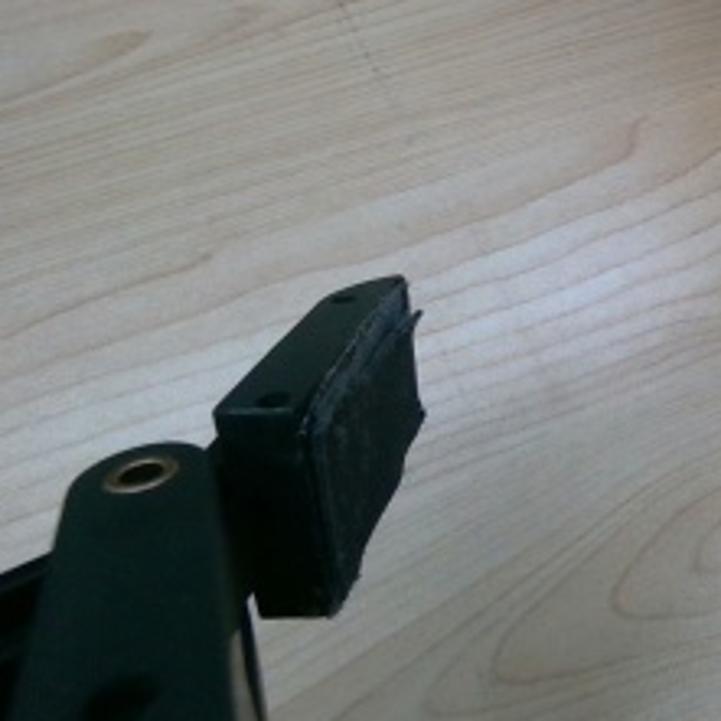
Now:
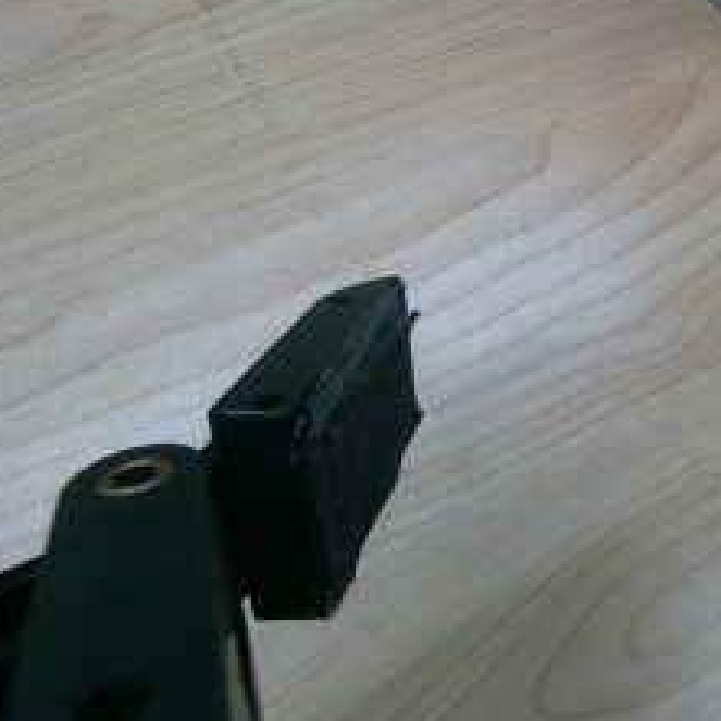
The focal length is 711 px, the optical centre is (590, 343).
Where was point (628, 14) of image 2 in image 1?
[709, 26]
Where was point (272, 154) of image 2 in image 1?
[395, 129]
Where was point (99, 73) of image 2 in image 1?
[250, 54]
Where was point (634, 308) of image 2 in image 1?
[709, 277]
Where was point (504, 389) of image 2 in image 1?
[592, 338]
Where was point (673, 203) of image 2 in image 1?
out of view
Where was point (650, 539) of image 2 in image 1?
[718, 474]
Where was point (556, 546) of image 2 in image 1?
[634, 473]
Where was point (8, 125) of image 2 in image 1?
[175, 94]
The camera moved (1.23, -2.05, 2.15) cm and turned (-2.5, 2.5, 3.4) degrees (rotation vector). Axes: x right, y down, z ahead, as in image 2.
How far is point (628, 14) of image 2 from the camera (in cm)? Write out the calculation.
Same point in image 1: (709, 26)
Lens distortion: small
With the camera's turn undone = (709, 26) rotated by (2.5, -2.5, -3.4) degrees = (659, -16)
Shift in x = 659 - 628 = 31 px
Pixels from centre = 659 - 590 = 69 px
Depth = (focal length × move right - pixels from centre × move ahead) / shift = (711 × 1.23 - 69 × 2.15) / 31 = (874.53 - 148.35) / 31 = 726.18 / 31 = 23.4 cm
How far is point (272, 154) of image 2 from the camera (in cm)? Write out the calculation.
Same point in image 1: (395, 129)
Lens distortion: small
With the camera's turn undone = (395, 129) rotated by (2.5, -2.5, -3.4) degrees = (345, 105)
Shift in x = 345 - 272 = 73 px
Pixels from centre = 345 - 590 = -245 px
Depth = (focal length × move right - pixels from centre × move ahead) / shift = (711 × 1.23 - (-245) × 2.15) / 73 = (874.53 - (-526.75)) / 73 = 1401.28 / 73 = 19.2 cm
